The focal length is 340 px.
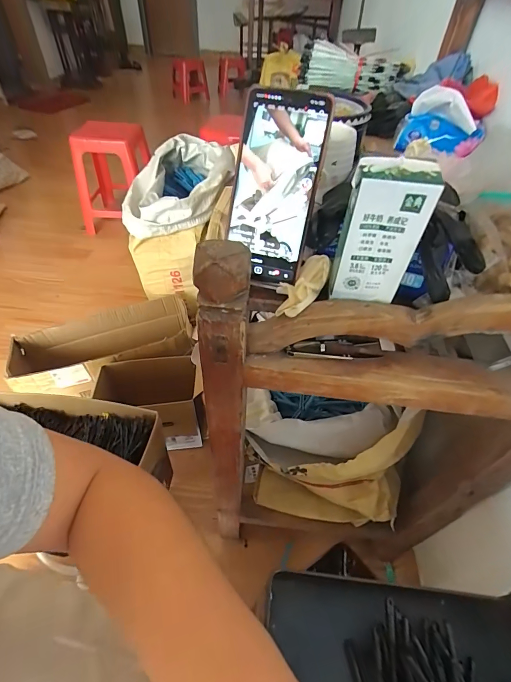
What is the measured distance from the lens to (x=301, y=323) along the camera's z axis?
31.5cm

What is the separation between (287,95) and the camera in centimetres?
29.8

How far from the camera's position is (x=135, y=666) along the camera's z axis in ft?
0.828

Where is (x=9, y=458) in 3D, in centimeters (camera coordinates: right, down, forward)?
(-14.2, 6.8, 19.9)

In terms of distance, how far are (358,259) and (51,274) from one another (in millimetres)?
1740

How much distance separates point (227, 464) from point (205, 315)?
302 mm

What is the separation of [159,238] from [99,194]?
1450mm

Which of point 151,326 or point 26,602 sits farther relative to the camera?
point 151,326

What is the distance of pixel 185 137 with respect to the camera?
3.794ft

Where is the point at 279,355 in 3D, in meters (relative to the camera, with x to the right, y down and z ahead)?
(0.025, 0.015, 0.353)

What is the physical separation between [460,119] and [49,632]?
2.897 ft

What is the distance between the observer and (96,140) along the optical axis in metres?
1.641

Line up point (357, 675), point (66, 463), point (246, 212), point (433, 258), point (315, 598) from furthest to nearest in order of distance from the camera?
1. point (246, 212)
2. point (433, 258)
3. point (66, 463)
4. point (315, 598)
5. point (357, 675)

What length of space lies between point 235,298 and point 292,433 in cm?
30.4

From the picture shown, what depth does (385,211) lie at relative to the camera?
9.74 inches

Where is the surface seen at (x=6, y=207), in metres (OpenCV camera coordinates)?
(-1.572, -0.846, 2.173)

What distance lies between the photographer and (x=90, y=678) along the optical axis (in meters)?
0.251

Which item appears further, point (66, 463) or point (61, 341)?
point (61, 341)

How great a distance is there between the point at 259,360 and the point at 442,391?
183mm

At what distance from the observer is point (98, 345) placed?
3.640ft

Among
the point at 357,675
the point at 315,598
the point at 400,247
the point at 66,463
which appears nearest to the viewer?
the point at 357,675

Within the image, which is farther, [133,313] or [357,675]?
[133,313]

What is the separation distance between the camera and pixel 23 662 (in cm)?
26.3
